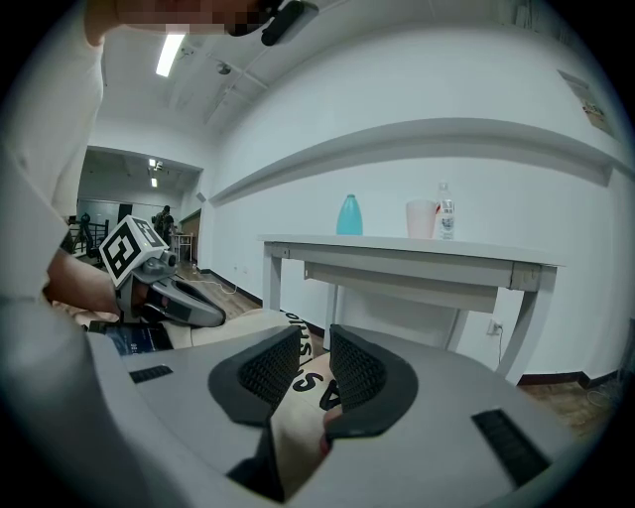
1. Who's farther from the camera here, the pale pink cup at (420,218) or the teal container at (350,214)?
The teal container
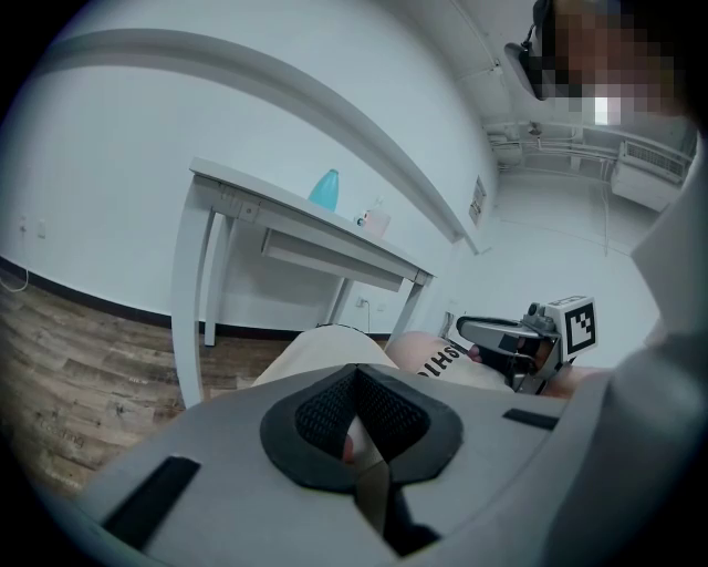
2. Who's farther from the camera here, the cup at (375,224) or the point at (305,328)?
The point at (305,328)
